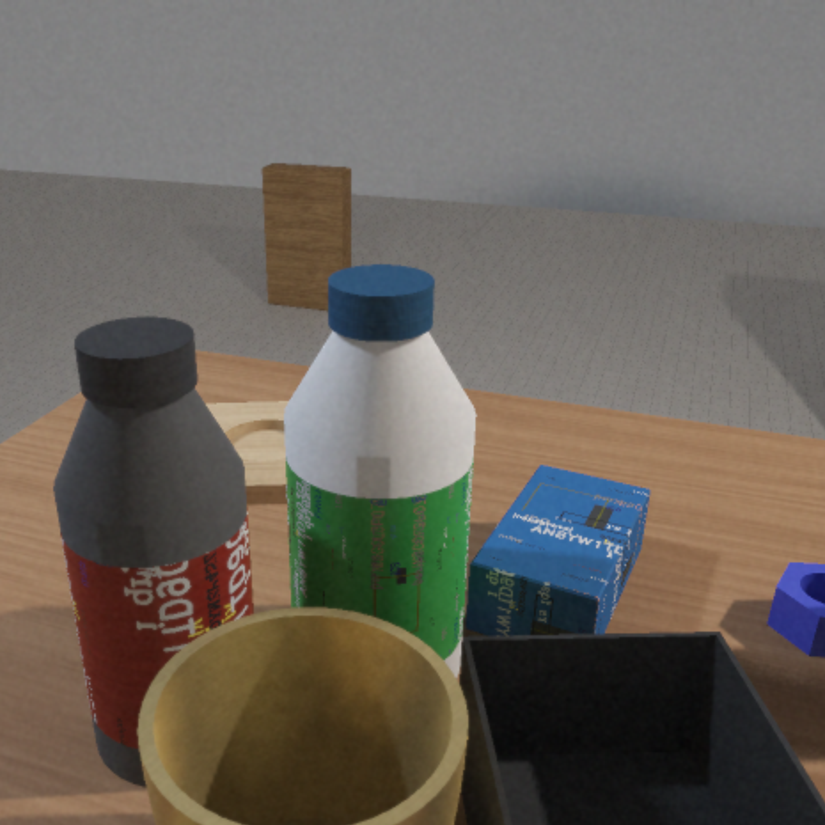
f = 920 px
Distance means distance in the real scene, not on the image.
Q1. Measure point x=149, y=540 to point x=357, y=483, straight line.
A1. approx. 0.061 m

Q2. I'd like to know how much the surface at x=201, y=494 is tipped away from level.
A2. approx. 64 degrees

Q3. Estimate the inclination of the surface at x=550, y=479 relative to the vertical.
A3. approx. 90 degrees

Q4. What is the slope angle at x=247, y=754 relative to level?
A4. approx. 83 degrees

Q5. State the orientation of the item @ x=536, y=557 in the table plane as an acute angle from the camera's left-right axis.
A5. approx. 66 degrees

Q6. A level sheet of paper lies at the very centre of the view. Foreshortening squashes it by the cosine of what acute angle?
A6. approx. 65 degrees

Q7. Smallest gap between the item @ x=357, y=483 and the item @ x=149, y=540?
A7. approx. 0.017 m

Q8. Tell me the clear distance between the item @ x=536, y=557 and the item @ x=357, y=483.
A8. approx. 0.006 m

